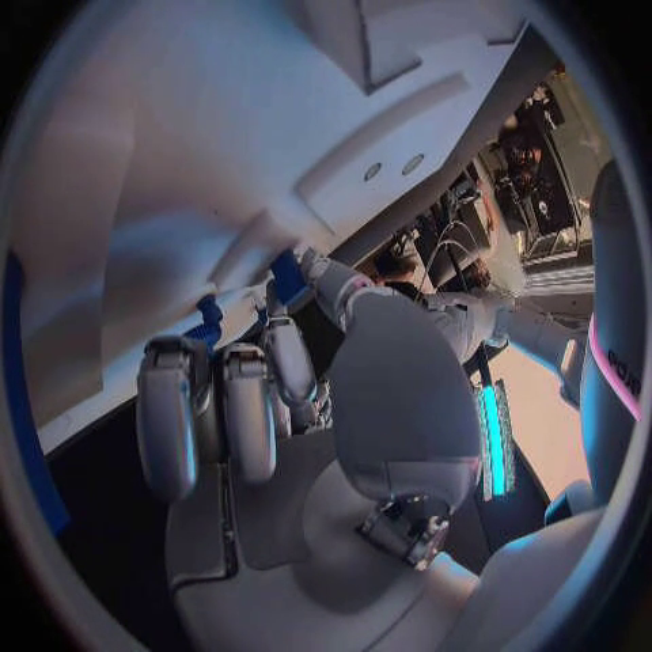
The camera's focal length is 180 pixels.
Which one is more distant from the lens: the point at (x=279, y=254) or the point at (x=326, y=181)?
A: the point at (x=279, y=254) B: the point at (x=326, y=181)
=> A
What's the camera's distance to the point at (x=374, y=166)?
A: 2.4cm B: 9.0cm C: 4.6cm
=> B
Which one is closer to the lens, the point at (x=366, y=165) or the point at (x=440, y=209), in this image?
A: the point at (x=366, y=165) B: the point at (x=440, y=209)
=> A
The point at (x=315, y=174) — depth?
A: 15.5cm B: 7.9cm
=> B
Where along the depth axis is the point at (x=227, y=238), counting from the camera?
A: 8.0cm B: 3.7cm C: 17.5cm D: 38.0cm
=> A
